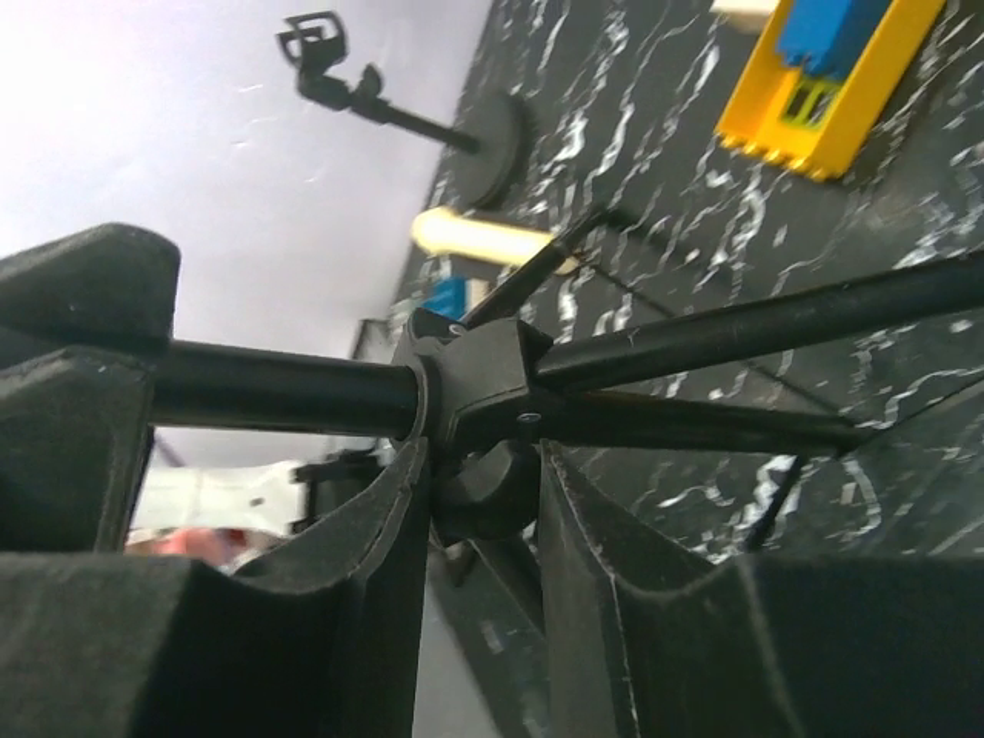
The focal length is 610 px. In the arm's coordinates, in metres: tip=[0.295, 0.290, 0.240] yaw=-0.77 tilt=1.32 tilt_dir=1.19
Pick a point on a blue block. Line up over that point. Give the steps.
Blue block: pixel (824, 37)
Going straight down, the gripper lands at: (486, 455)
Gap right in the picture ≈ 0.019 m
Gap up in the picture ≈ 0.210 m
Picture right, in the arm's axes = (cos(yaw), sin(yaw)) = (cos(-0.77), sin(-0.77)) = (0.718, -0.696)
Picture up, in the arm's axes = (-sin(yaw), cos(yaw)) = (0.696, 0.718)
Move = gap right × picture right + gap up × picture up = 0.019 × (0.718, -0.696) + 0.210 × (0.696, 0.718) = (0.160, 0.138) m
Target = tip + move = (0.295, 0.290) + (0.160, 0.138) = (0.455, 0.428) m
Distance to move = √(0.160² + 0.138²) = 0.211 m
Lined up to begin with (within 0.02 m)? 0.211 ≥ 0.02, so no
